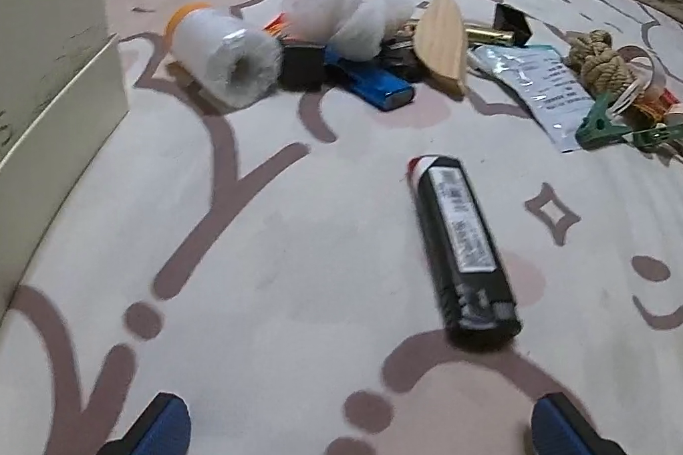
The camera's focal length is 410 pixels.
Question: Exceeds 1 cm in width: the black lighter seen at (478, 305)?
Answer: Yep.

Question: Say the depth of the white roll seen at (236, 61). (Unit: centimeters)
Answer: Around 17.7 cm.

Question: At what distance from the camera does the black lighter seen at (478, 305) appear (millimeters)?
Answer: Around 125 mm.

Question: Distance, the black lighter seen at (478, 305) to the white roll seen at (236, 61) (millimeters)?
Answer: Around 160 mm.

